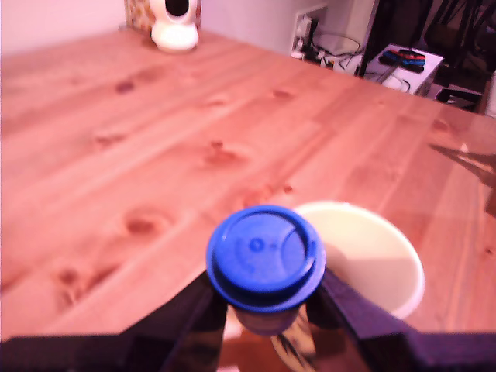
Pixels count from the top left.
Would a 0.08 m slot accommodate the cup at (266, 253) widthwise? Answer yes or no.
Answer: Yes
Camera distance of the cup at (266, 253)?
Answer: Roughly 0.101 m.
